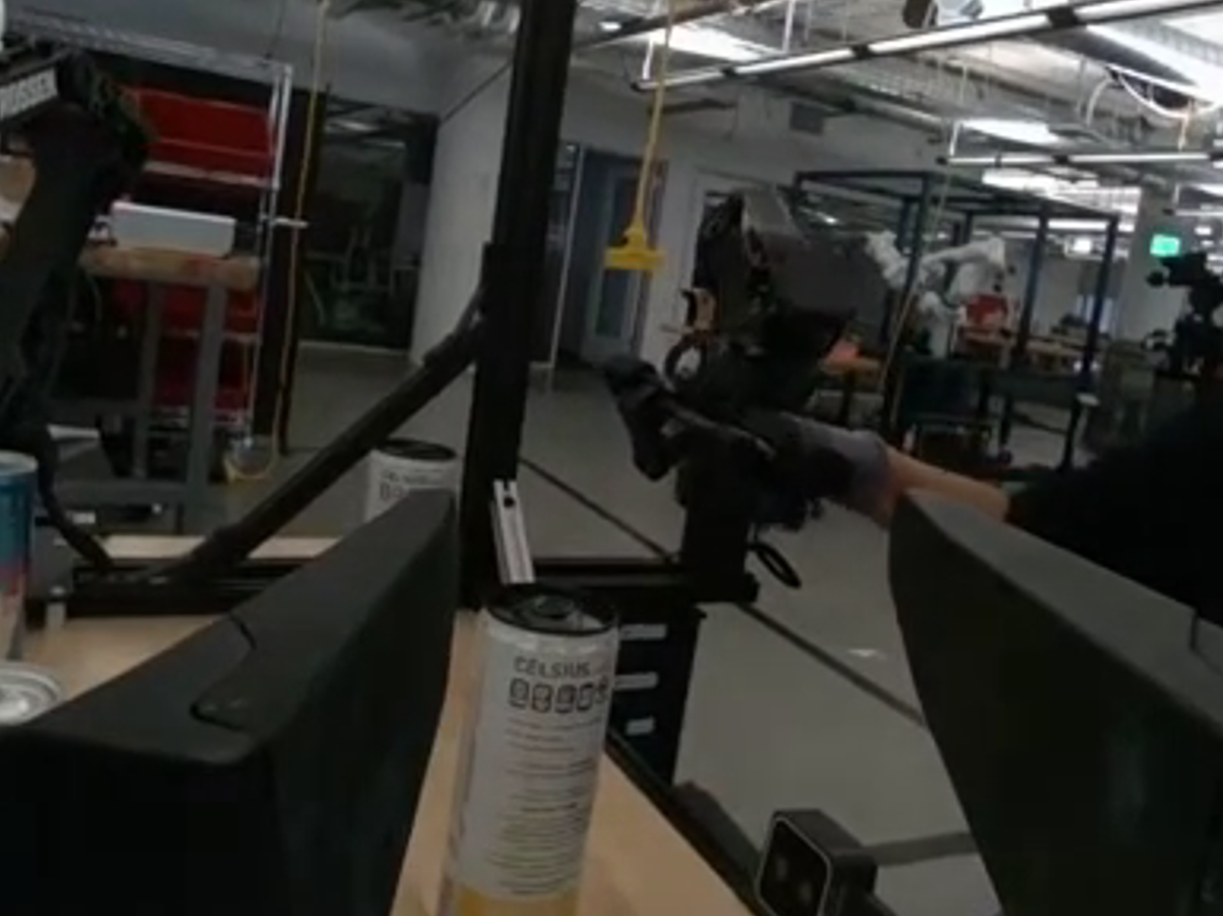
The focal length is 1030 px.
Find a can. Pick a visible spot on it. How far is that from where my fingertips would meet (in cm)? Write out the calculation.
Where the fingertips would meet: pixel (694, 547), depth ≈ 11.0 cm
Can: pixel (546, 632), depth ≈ 38.9 cm
Forward = object depth - fingertip depth = 38.9 - 11.0 = 27.9 cm
Right of the fingertips ≈ -3.0 cm
Down from the fingertips ≈ 8.1 cm
Total distance = √(forward² + right² + down²) = √(27.9² + (-3.0)² + 8.1²) = 29.2 cm
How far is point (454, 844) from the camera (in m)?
0.406
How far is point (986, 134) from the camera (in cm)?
482.0
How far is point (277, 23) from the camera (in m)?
5.034
